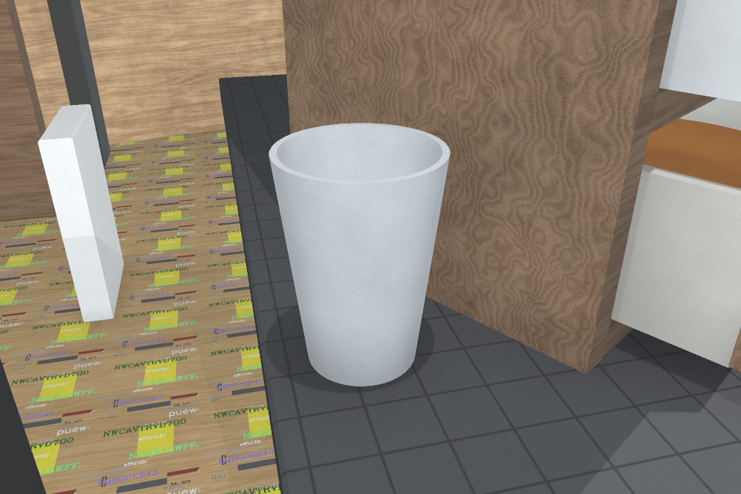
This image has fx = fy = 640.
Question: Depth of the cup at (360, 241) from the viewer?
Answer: Approximately 24.3 cm.

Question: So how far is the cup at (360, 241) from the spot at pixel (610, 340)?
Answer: Approximately 14.1 cm.

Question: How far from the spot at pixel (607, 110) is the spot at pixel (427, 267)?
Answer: Approximately 9.4 cm.

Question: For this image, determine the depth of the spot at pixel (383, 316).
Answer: Approximately 26.5 cm.

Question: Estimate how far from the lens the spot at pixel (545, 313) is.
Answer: Approximately 29.8 cm.

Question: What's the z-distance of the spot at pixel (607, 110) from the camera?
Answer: Approximately 24.4 cm.

